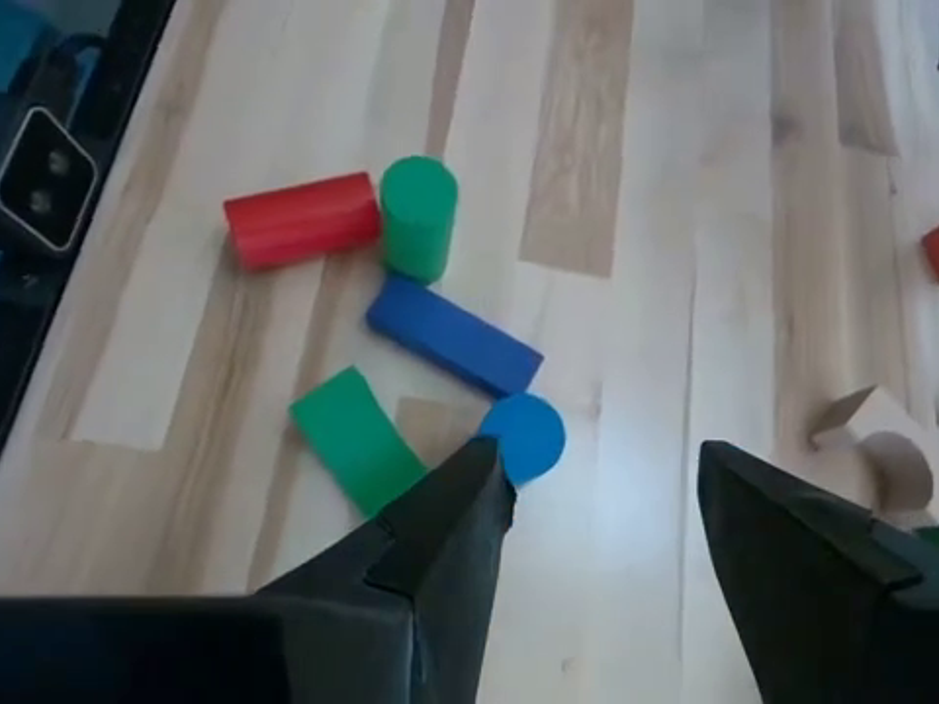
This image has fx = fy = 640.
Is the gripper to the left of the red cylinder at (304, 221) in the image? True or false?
False
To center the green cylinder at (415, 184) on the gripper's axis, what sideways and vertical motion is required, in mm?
Left: 60 mm; up: 31 mm
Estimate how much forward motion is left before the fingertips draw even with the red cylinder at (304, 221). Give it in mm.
168 mm
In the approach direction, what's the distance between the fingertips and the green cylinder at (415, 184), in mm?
152 mm
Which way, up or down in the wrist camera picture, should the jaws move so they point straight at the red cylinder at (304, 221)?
Up
